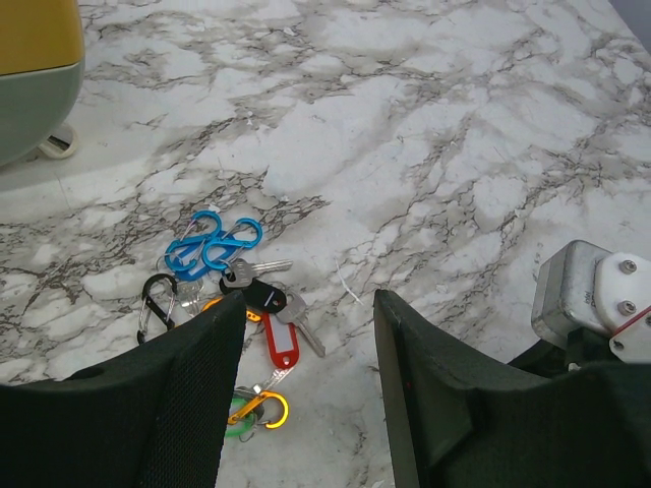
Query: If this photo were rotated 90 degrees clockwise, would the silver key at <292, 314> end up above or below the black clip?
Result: Below
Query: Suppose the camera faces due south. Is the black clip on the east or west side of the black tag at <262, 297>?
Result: East
